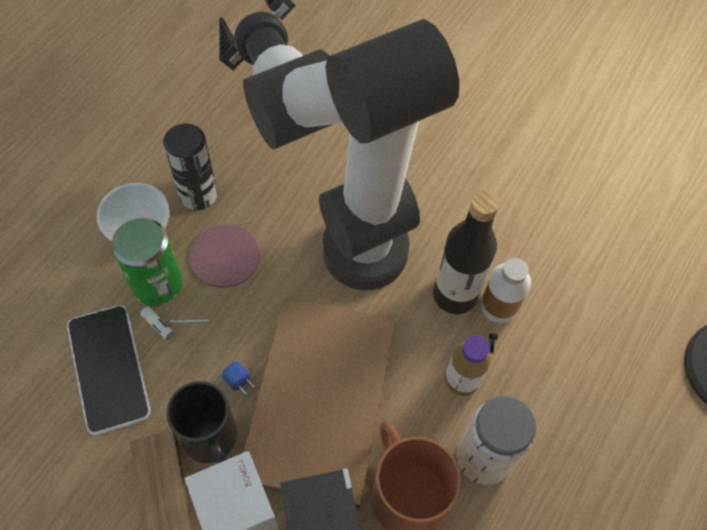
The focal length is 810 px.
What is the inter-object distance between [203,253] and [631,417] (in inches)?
23.19

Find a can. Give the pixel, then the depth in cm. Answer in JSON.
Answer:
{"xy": [191, 166], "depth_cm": 103.0}

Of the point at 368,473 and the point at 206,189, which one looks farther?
the point at 206,189

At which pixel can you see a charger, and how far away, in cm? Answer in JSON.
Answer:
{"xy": [236, 376], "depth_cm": 99.1}

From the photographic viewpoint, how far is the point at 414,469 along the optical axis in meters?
0.967

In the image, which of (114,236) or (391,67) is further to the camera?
(114,236)

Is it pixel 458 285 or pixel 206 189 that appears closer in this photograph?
pixel 458 285

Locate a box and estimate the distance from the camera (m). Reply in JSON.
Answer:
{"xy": [319, 395], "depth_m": 0.984}

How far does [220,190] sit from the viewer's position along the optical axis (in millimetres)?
1143

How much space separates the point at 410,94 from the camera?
73.0 cm

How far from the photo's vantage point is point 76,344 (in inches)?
40.24

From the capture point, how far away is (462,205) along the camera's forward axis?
1.144 metres

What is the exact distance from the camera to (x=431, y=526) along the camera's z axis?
2.883 feet

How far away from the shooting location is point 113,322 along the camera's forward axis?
103.7 centimetres

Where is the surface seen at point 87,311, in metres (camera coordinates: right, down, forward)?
(-0.345, 0.060, 1.052)

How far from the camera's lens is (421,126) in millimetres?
1205

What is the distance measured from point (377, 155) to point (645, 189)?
0.521 metres

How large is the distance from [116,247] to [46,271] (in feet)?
0.577

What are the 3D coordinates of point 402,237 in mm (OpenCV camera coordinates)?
(65, -37, 1077)

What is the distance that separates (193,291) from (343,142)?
1.025 feet

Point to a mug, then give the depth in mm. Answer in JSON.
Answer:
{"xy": [414, 482], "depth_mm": 960}
